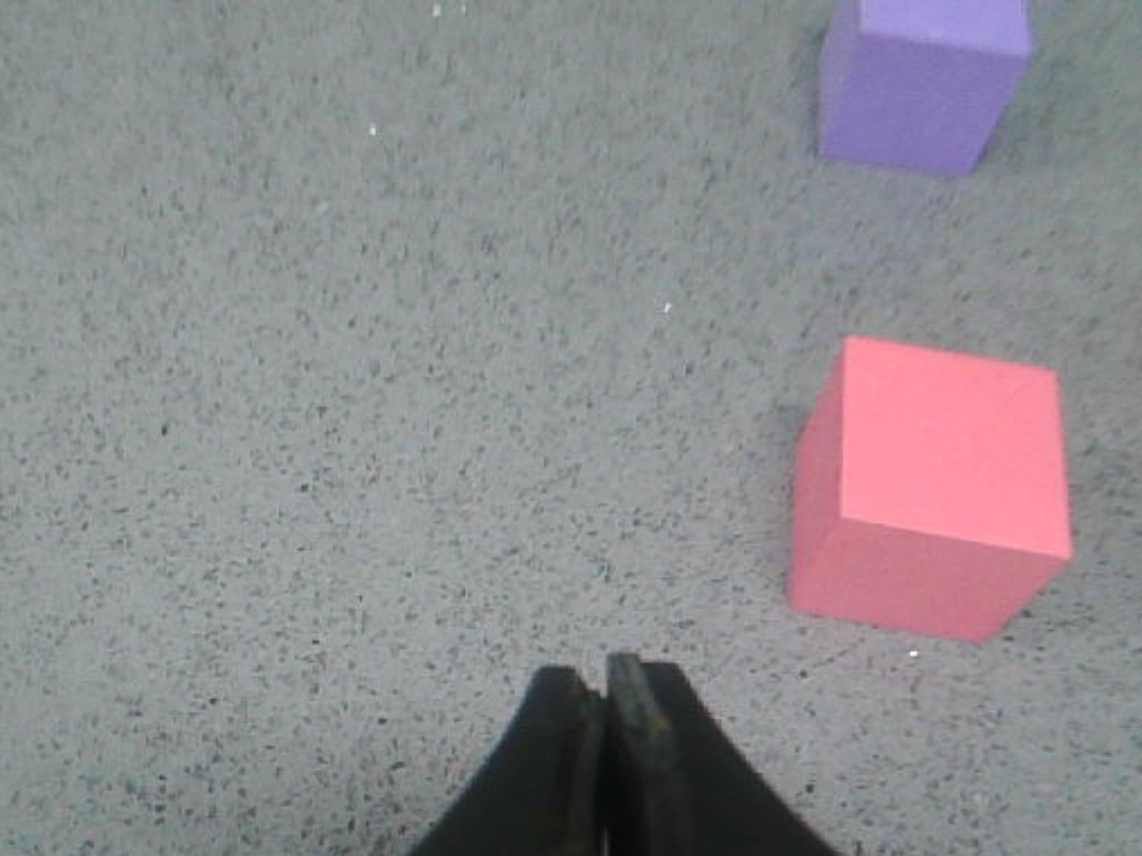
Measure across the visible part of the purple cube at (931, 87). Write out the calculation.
Physical size ≈ 7.4 cm
Opposite edges: (819, 87), (1017, 87)
Size in pixels = 1017 − 819 = 198 px
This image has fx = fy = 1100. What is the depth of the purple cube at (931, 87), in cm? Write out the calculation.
Distance from the camera = focal length × physical size ÷ size in pixels = 1100 × 7.4 ÷ 198 = 41.1 cm
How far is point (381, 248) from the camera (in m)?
0.39
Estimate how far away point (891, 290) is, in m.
0.41
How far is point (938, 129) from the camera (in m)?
0.42
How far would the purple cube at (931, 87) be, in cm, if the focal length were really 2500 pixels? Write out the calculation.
Distance from the camera = focal length × physical size ÷ size in pixels = 2500 × 7.4 ÷ 198 = 93.4 cm
